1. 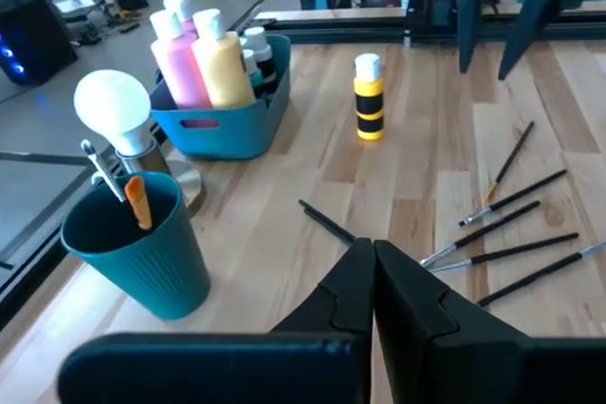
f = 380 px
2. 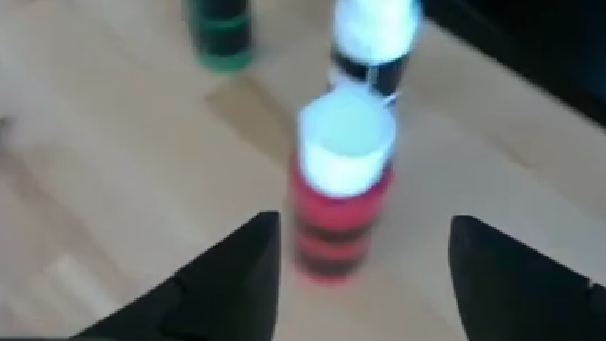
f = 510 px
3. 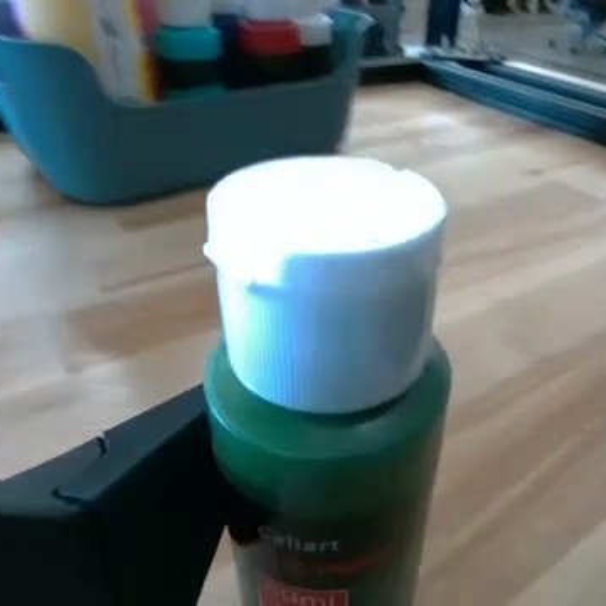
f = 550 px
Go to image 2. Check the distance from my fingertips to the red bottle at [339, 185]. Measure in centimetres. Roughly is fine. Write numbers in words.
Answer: four centimetres
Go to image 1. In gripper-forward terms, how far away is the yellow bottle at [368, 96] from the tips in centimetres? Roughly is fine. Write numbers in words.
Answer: thirty-five centimetres
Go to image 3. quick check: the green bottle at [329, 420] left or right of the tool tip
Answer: left
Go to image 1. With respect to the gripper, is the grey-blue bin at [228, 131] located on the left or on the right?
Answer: left
